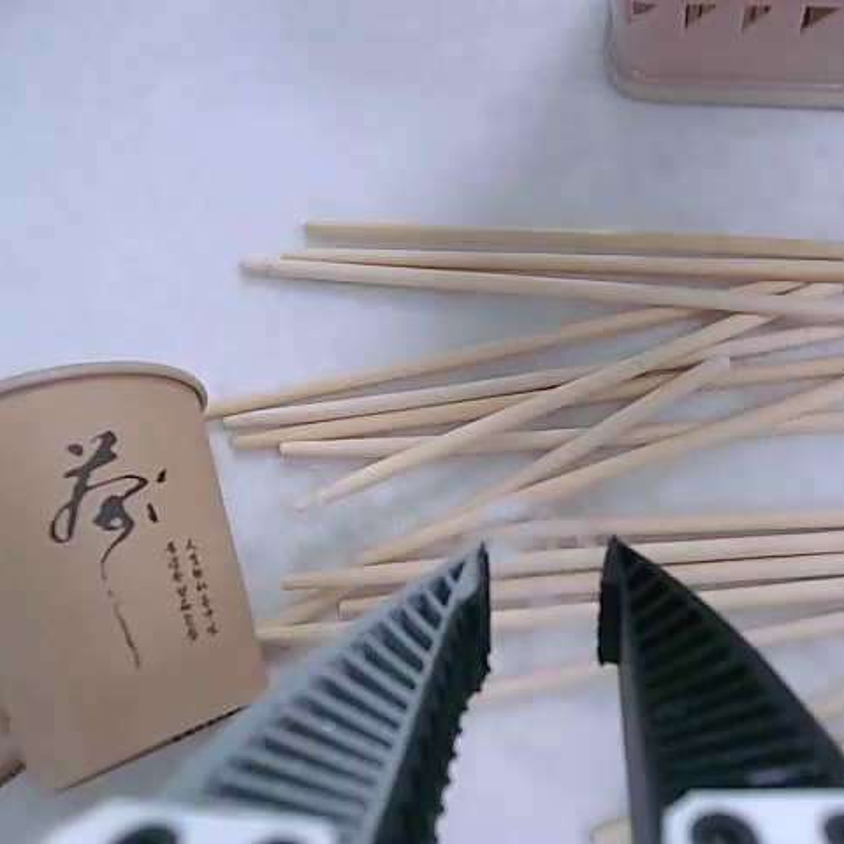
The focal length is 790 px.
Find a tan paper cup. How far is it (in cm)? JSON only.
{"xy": [116, 632], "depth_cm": 17.6}
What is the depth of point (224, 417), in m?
0.25
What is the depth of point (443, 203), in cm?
25.8
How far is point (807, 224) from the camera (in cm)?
23.9
